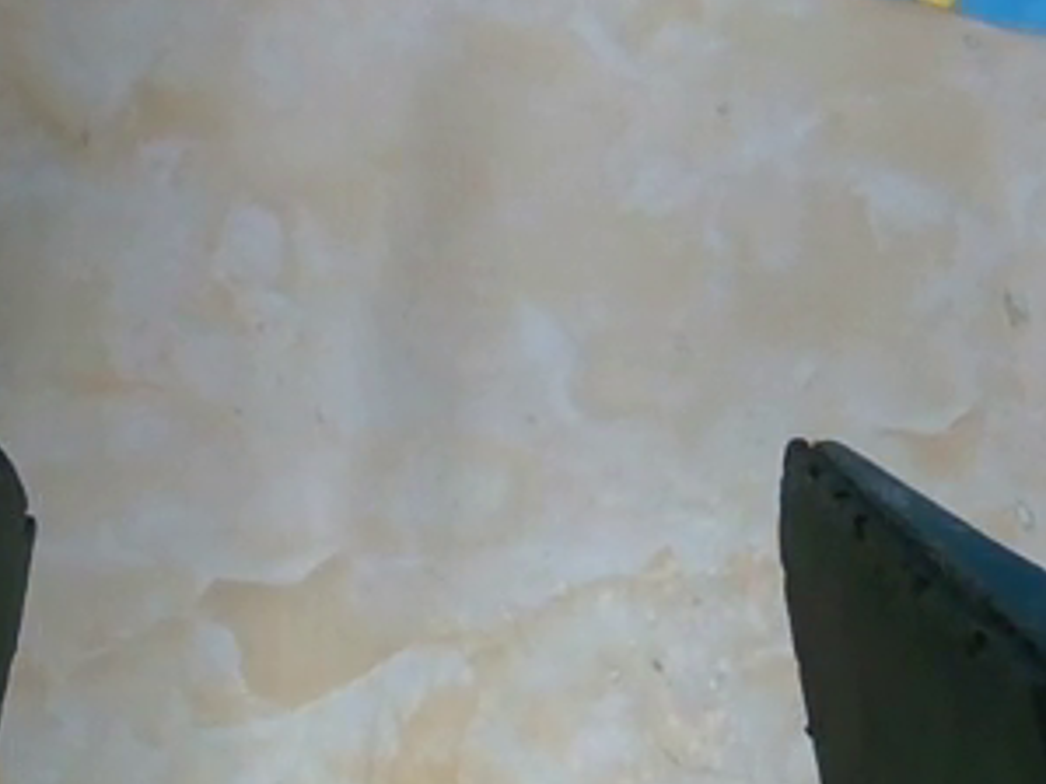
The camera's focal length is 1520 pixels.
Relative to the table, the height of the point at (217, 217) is 0 mm.
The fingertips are 163 mm off the table.
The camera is 310 mm above the table.
